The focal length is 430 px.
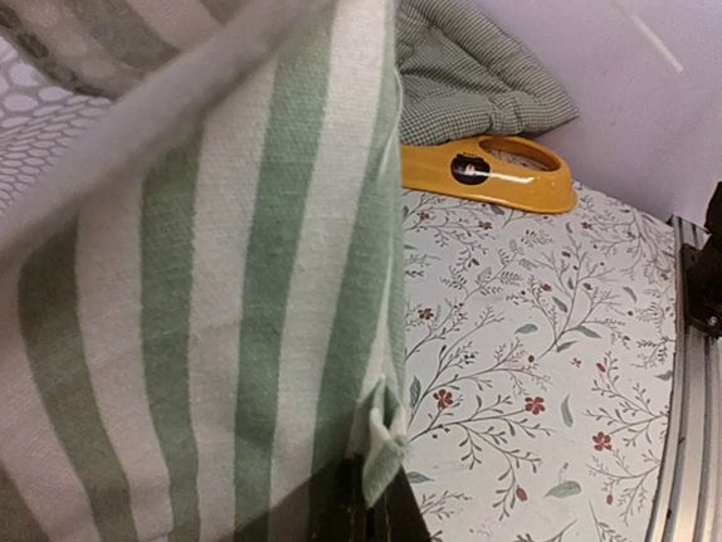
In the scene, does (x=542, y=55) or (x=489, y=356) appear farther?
(x=542, y=55)

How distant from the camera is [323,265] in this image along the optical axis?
7.6 centimetres

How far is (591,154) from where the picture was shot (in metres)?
0.653

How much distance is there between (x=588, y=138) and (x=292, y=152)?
733 millimetres

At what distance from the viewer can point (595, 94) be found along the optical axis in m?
0.599

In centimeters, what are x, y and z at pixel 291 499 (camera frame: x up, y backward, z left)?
(-5.0, -8.3, 1.5)

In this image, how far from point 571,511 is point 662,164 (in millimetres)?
611

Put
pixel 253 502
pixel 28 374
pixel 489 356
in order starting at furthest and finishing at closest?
pixel 489 356, pixel 253 502, pixel 28 374

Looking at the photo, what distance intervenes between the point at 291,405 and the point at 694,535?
0.334 meters

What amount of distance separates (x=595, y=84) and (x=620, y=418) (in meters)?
0.551

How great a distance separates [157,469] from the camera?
0.244ft

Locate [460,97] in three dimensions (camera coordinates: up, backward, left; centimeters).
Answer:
(25.8, -59.1, -14.8)

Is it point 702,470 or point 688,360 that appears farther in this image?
point 688,360

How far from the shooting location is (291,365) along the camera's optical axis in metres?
0.078

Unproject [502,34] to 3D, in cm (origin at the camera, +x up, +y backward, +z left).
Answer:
(40.0, -62.3, -23.9)

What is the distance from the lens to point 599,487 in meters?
0.245

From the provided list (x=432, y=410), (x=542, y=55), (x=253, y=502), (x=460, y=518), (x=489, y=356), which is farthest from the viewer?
(x=542, y=55)

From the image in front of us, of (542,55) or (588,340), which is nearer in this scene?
(588,340)

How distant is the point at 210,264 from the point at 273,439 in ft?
0.120

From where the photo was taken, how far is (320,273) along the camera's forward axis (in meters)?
0.076

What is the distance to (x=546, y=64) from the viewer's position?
0.624 m

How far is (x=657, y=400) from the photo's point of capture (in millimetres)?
306

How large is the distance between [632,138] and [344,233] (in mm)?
725
